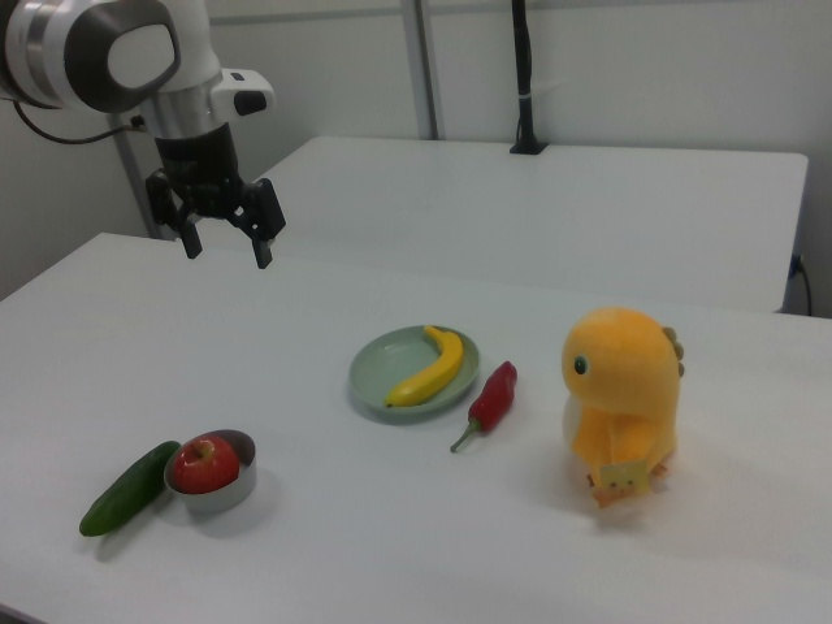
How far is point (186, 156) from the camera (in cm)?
78.4
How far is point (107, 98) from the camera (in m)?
0.658
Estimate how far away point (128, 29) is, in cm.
64.7
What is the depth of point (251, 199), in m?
0.822
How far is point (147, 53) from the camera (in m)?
0.668
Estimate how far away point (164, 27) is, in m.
0.678
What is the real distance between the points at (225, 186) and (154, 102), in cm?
11.5
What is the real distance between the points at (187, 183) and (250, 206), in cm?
7.8
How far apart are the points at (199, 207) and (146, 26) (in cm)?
23.2
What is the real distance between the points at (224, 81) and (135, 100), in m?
0.118
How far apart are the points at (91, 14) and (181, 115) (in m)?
0.133
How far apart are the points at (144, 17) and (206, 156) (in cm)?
15.8
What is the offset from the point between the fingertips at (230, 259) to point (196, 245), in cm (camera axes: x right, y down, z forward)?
-4.1, -1.7, 1.0
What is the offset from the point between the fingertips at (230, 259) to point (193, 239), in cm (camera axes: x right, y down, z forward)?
-4.4, -2.2, 0.1
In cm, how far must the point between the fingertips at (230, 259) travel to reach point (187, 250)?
5.0
